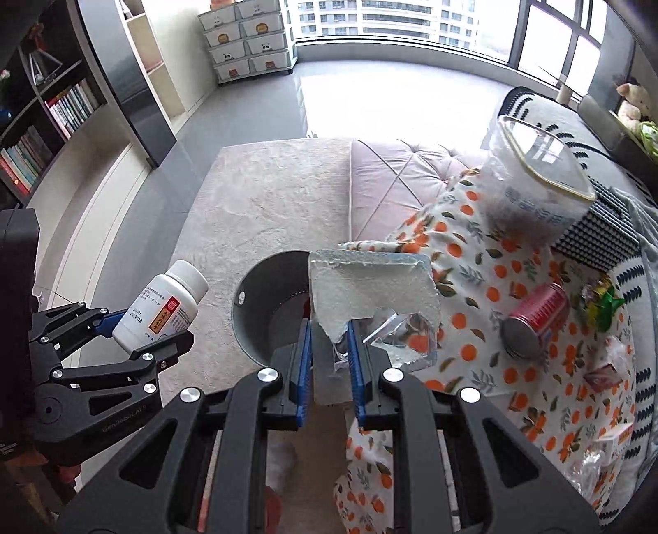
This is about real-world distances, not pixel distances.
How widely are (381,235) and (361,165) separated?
0.962ft

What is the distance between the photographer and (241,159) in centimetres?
105.6

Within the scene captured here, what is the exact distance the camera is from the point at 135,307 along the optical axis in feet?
0.45

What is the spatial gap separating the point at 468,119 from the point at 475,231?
1.43 meters

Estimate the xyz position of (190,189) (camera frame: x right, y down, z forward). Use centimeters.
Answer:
(-65.2, -35.3, 103.1)

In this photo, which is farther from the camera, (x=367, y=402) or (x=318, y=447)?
(x=318, y=447)

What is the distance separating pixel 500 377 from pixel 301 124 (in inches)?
54.05

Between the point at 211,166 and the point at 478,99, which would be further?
the point at 478,99

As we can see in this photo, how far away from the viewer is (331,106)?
129.5 centimetres

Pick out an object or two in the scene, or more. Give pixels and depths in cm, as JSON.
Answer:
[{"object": "bin", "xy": [272, 308], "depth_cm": 63.7}]

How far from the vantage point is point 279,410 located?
0.07 metres

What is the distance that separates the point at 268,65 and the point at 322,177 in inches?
57.91

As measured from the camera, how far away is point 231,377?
629 millimetres

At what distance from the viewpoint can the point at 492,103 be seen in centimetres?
138.2

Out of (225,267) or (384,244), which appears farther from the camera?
(225,267)

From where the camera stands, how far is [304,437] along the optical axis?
0.54 meters

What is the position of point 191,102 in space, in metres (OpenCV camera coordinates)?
(-1.029, -1.210, 1.402)

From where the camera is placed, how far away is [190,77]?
4.242ft
